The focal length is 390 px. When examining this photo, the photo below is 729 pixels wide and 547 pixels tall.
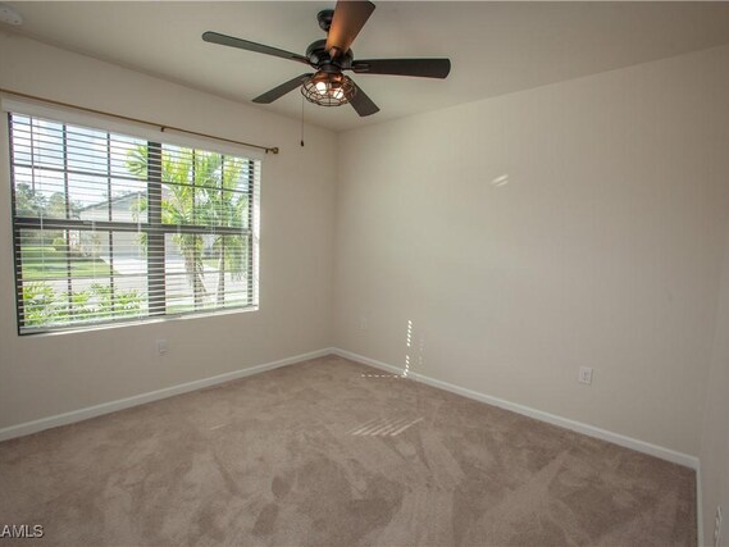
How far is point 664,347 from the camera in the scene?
2368 millimetres

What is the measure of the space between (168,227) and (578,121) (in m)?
3.02

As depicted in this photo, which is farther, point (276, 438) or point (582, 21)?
point (276, 438)

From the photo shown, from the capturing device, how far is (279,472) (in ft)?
7.05

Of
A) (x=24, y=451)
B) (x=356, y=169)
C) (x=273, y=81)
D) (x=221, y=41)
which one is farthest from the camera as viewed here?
(x=356, y=169)

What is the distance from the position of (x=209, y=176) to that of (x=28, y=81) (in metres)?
1.20

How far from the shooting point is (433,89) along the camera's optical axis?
285 cm

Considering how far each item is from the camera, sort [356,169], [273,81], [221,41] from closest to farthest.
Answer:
1. [221,41]
2. [273,81]
3. [356,169]

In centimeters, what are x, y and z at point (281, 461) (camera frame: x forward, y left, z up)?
(224, 47, -107)

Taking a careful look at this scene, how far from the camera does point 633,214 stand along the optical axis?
2.43 m

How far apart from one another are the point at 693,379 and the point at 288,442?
244cm

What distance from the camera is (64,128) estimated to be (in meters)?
2.49

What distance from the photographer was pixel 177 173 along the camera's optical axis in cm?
304

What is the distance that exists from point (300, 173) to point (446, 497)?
2.99m

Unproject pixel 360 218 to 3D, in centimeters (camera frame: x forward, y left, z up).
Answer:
(399, 4, 56)

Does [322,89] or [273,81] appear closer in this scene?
[322,89]

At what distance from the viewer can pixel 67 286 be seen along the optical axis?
8.46 feet

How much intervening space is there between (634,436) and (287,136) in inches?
140

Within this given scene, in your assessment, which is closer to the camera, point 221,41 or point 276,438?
point 221,41

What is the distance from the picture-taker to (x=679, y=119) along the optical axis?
2.26 m

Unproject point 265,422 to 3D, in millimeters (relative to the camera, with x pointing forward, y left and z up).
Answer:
(2716, 680, -1024)

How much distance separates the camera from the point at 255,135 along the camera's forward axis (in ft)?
11.3

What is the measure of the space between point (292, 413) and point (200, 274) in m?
1.37
